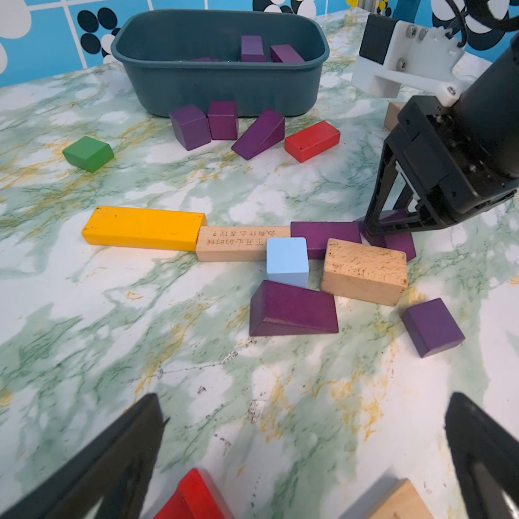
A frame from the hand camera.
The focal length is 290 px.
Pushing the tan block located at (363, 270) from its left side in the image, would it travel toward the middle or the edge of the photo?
the edge

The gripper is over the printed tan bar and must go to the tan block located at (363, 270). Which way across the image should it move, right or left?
right

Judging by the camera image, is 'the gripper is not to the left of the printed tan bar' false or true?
true

